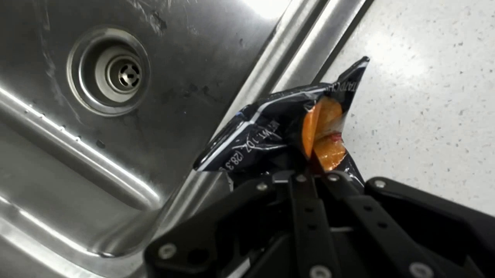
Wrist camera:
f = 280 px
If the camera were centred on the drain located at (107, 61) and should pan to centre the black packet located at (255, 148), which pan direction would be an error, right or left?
left
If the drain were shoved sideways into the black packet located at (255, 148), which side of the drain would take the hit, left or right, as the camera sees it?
right
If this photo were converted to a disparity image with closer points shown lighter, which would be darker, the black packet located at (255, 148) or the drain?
the drain
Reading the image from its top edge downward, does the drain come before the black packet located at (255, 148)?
yes
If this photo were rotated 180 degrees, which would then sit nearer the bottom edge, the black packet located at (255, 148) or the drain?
the drain
